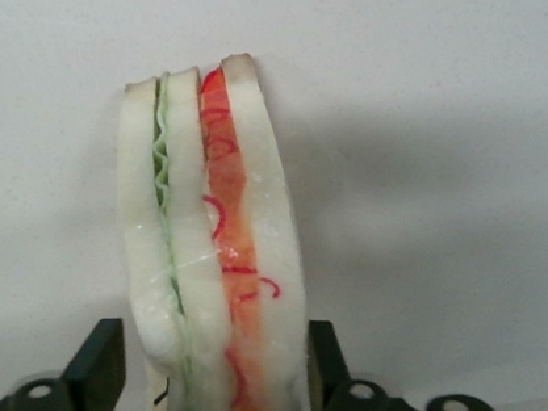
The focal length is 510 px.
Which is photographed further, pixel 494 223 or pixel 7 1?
pixel 494 223

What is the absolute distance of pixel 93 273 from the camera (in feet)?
0.66

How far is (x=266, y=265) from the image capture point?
0.438ft

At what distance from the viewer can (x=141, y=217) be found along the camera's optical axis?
145 millimetres

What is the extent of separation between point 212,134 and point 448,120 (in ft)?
0.31

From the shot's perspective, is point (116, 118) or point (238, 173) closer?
point (238, 173)

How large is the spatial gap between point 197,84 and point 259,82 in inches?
0.93

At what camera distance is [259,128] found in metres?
0.15

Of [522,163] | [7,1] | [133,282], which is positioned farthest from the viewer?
[522,163]

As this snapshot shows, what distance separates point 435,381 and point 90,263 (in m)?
0.15

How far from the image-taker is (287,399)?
0.418 ft

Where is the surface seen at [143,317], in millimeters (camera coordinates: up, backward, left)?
(-29, -132, 34)

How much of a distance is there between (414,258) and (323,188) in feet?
0.15

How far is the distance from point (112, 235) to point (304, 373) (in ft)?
0.33

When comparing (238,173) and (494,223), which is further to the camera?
(494,223)

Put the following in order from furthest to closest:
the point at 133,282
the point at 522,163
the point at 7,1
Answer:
the point at 522,163
the point at 7,1
the point at 133,282

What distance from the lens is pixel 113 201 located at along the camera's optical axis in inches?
7.62

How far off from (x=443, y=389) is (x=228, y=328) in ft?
0.44

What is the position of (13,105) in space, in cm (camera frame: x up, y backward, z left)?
(3.7, -18.2, 9.6)

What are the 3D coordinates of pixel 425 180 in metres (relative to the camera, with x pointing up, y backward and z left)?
(0.010, -0.199, -0.058)

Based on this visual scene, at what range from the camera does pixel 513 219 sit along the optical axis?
0.20 metres

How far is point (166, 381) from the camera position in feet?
0.45

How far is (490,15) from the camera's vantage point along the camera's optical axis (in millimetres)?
184
